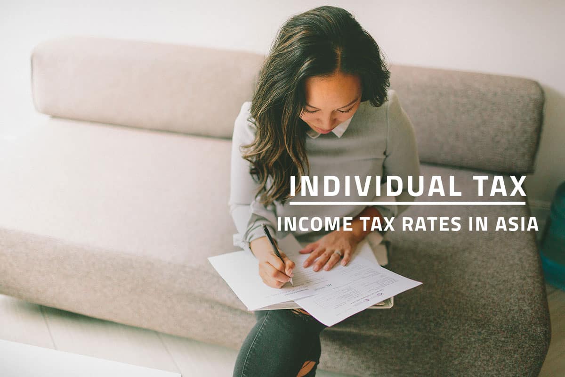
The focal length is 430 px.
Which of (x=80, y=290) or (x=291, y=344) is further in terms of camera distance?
(x=80, y=290)

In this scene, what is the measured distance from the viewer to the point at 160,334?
1.29 metres

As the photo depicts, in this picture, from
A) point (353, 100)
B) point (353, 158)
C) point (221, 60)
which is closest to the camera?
point (353, 100)

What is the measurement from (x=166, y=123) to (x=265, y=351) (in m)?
1.00

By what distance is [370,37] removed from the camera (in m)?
0.82

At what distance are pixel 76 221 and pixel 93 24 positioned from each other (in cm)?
98

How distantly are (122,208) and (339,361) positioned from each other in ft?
2.36

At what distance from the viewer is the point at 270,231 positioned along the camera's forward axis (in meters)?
1.00

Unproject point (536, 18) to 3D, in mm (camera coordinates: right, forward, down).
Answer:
(838, 1411, -561)

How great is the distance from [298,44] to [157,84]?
88cm

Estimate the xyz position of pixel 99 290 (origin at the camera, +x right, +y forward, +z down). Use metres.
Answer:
(-0.49, 1.15, 0.27)

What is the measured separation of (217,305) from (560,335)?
1.08 metres

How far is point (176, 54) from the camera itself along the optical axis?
4.96ft

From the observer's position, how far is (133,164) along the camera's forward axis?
140 centimetres

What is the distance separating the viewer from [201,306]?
3.60 ft

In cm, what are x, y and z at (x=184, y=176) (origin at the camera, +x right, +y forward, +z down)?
(-31, 136, -4)

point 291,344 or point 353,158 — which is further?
point 353,158

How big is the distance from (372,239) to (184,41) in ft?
3.72

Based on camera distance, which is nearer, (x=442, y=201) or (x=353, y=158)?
(x=353, y=158)

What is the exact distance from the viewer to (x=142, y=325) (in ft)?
3.91

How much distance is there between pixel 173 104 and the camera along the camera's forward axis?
1.53 metres

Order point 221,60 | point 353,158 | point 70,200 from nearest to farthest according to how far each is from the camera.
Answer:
point 353,158
point 70,200
point 221,60

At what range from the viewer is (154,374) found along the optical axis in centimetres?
78
